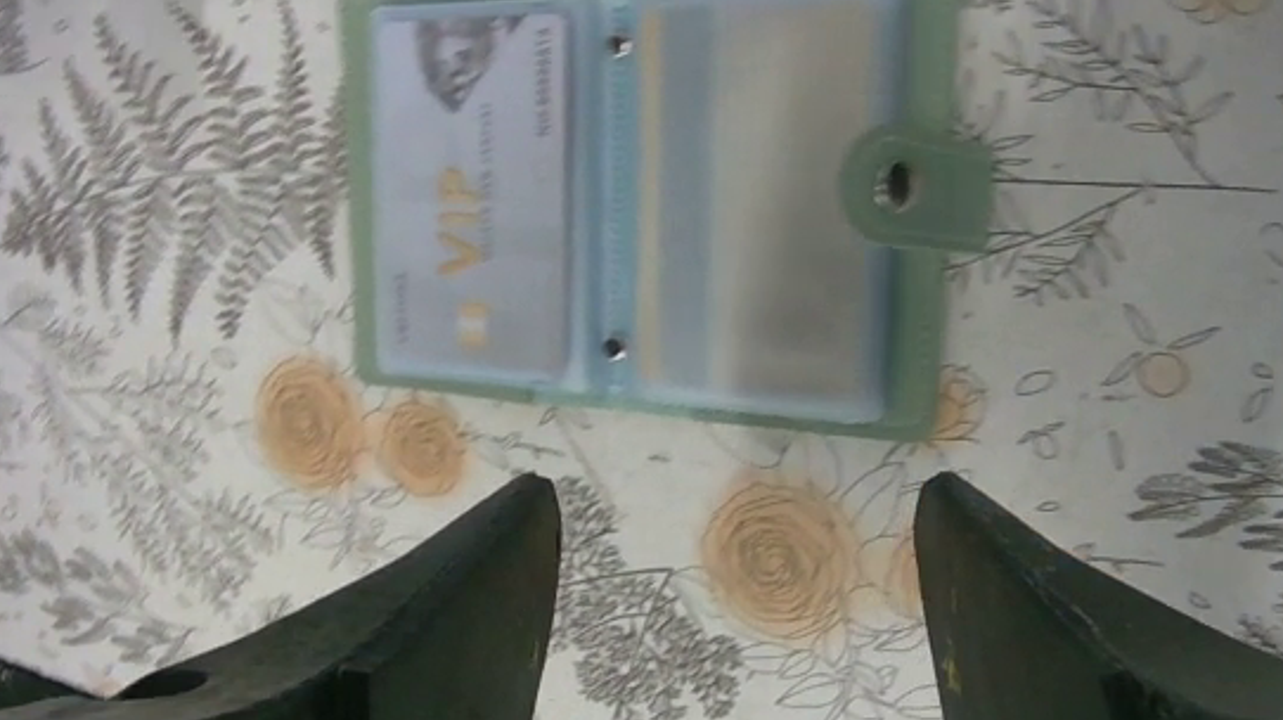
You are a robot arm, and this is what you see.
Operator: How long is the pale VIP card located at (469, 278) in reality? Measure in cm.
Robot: 9.0 cm, roughly.
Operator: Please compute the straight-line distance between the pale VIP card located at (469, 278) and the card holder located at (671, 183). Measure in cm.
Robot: ~6.1 cm
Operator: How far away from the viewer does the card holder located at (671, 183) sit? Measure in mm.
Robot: Estimated at 233 mm.
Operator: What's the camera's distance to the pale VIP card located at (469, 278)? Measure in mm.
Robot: 257 mm, roughly.
